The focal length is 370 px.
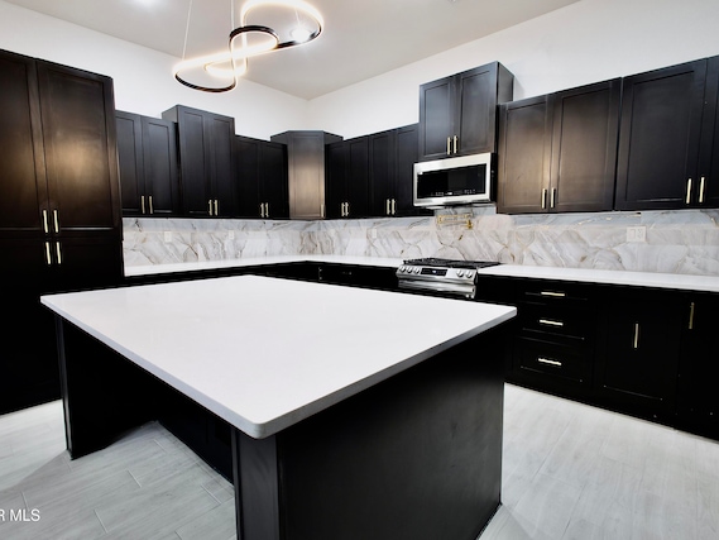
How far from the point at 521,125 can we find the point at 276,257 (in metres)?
3.11

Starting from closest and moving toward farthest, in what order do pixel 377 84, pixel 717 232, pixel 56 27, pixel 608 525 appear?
pixel 608 525, pixel 717 232, pixel 56 27, pixel 377 84

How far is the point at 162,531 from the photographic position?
1.54 metres

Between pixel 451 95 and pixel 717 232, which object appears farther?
pixel 451 95

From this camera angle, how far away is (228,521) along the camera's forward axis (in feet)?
5.23

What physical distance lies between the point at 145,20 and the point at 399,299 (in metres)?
3.39

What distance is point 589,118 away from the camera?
2796 mm

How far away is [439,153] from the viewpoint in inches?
140

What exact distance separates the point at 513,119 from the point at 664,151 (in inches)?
42.5

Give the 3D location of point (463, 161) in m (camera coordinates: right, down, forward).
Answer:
(0.92, -0.97, 3.34)

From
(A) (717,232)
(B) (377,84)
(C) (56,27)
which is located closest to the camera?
(A) (717,232)

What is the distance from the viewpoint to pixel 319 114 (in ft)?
17.1

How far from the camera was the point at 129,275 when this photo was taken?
3063 mm

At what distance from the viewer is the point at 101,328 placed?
1.22m

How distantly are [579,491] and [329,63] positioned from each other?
4.30m

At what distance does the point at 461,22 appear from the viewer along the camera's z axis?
332 cm

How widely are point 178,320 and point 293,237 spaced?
3.94 meters

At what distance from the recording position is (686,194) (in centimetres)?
245

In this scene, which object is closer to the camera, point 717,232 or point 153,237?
point 717,232

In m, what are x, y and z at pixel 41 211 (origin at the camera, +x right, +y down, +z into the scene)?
(-2.24, -0.41, 2.60)

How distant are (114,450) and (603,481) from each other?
8.53ft

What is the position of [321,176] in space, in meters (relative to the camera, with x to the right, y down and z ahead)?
(-0.47, -1.16, 4.61)

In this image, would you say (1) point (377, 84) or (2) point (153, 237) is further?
(1) point (377, 84)
